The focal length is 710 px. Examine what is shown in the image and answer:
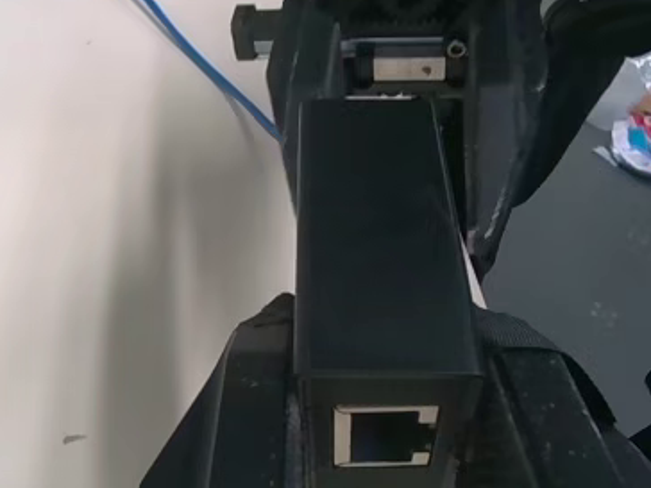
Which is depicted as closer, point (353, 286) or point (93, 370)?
point (353, 286)

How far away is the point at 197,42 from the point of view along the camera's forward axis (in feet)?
1.375

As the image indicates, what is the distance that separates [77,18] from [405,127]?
1.156 feet

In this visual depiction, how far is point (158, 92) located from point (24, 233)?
130 mm

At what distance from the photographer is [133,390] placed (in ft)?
0.737

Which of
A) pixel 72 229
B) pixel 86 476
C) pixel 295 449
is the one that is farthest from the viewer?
pixel 72 229

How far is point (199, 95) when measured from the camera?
14.80 inches

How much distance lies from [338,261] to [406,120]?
3.2 centimetres

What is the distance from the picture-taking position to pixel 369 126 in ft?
0.339

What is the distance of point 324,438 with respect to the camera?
0.252ft

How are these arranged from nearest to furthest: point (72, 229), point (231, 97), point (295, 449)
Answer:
1. point (295, 449)
2. point (72, 229)
3. point (231, 97)

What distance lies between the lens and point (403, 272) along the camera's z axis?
0.079 m

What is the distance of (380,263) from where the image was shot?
0.080m

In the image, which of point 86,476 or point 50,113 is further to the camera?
point 50,113

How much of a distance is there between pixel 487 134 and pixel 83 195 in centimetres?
20.1

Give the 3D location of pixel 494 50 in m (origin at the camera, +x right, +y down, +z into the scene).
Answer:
(0.034, -0.039, 0.146)

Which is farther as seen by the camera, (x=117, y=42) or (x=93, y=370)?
(x=117, y=42)

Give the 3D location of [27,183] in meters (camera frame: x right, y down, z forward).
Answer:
(-0.121, -0.025, 0.284)

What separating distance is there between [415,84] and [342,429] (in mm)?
109

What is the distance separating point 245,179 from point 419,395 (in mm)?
266

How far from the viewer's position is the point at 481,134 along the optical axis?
135 millimetres

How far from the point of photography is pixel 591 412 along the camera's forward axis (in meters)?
0.068

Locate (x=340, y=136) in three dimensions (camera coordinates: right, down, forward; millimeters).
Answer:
(2, -15, 102)
